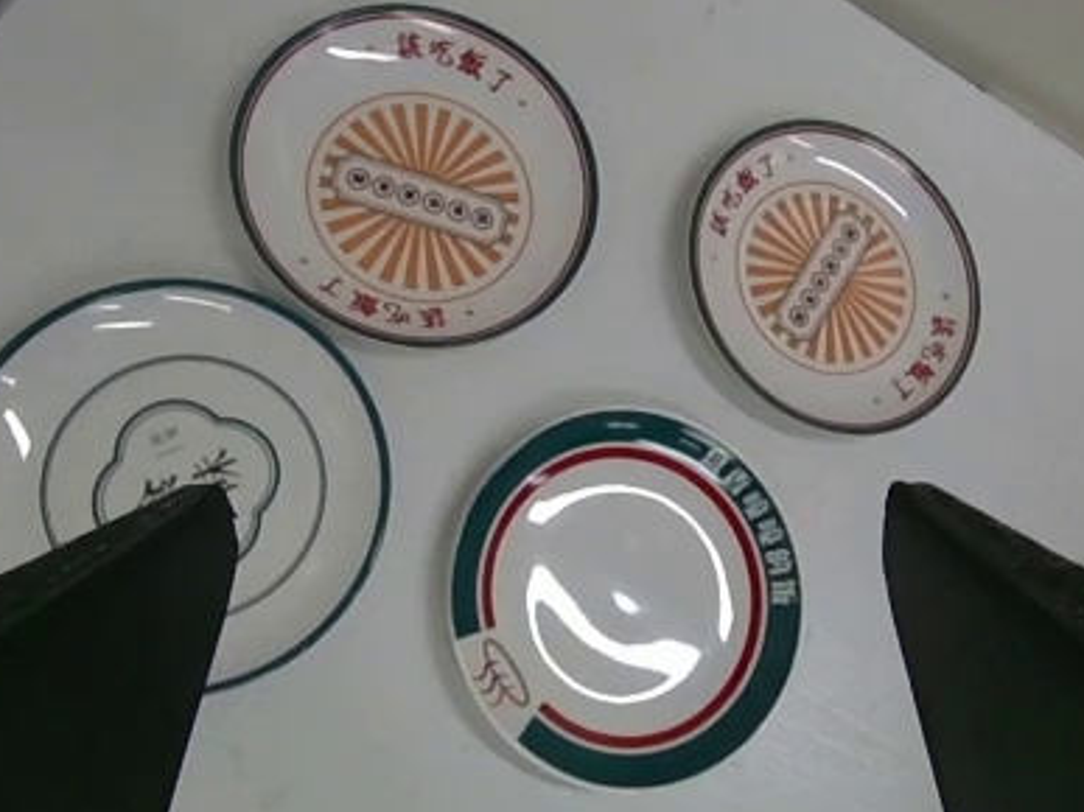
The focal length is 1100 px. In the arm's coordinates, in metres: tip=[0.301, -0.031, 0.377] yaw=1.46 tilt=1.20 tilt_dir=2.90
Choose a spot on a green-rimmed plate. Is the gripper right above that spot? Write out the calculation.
Green-rimmed plate: pixel (626, 611)
Where the gripper would land: (316, 645)
Offset right in the image ~ 0.144 m
Offset up in the image ~ 0.018 m
Image right, in the arm's axes = (cos(yaw), sin(yaw)) = (cos(1.46), sin(1.46)) = (0.111, 0.994)
Image up, in the arm's axes = (-sin(yaw), cos(yaw)) = (-0.994, 0.111)
Move = offset right * image right + offset up * image up = 0.144 * (0.111, 0.994) + 0.018 * (-0.994, 0.111) = (-0.002, 0.145) m
Target = tip + move = (0.301, -0.031) + (-0.002, 0.145) = (0.299, 0.114) m
Distance to move = sqrt((-0.002)**2 + 0.145**2) = 0.145 m
Lined up (within 0.02 m)? 0.145 >= 0.02, so no
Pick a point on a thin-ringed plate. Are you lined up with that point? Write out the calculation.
Thin-ringed plate: pixel (152, 387)
Where the gripper would land: (316, 645)
Offset right in the image ~ -0.078 m
Offset up in the image ~ 0.109 m
Image right, in the arm's axes = (cos(yaw), sin(yaw)) = (cos(1.46), sin(1.46)) = (0.111, 0.994)
Image up, in the arm's axes = (-sin(yaw), cos(yaw)) = (-0.994, 0.111)
Move = offset right * image right + offset up * image up = -0.078 * (0.111, 0.994) + 0.109 * (-0.994, 0.111) = (-0.117, -0.065) m
Target = tip + move = (0.301, -0.031) + (-0.117, -0.065) = (0.184, -0.096) m
Distance to move = sqrt((-0.117)**2 + (-0.065)**2) = 0.134 m
Lined up (within 0.02 m)? 0.134 >= 0.02, so no
